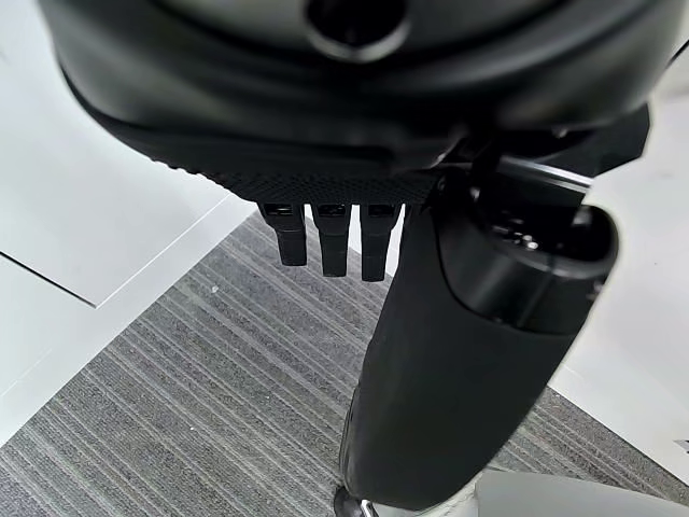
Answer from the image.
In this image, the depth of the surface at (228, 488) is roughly 484 millimeters.
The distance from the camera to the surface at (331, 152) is 56 millimeters.
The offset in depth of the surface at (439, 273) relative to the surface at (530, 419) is -501 millimeters.
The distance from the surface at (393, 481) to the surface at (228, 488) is 530 millimeters.
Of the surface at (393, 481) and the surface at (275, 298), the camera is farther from the surface at (275, 298).
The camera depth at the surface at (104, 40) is 43 millimeters.
